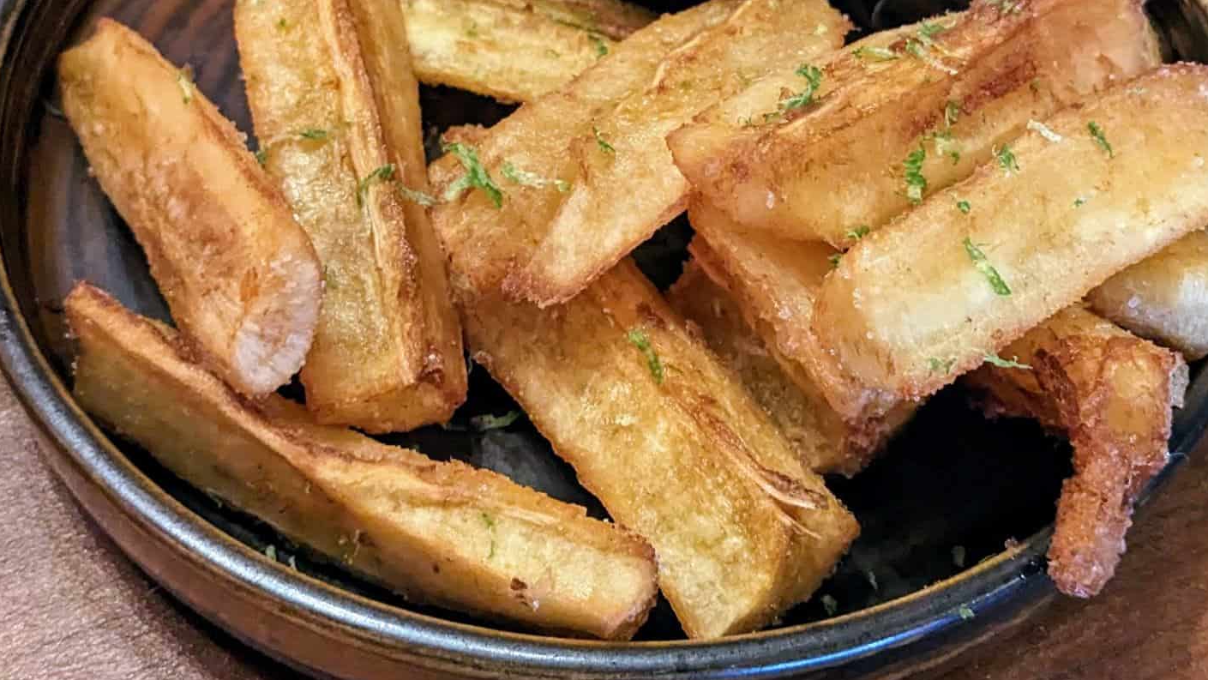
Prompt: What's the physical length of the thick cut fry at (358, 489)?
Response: I'd say 8.8 centimetres.

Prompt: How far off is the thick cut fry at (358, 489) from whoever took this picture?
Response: Maybe 24.4 centimetres.

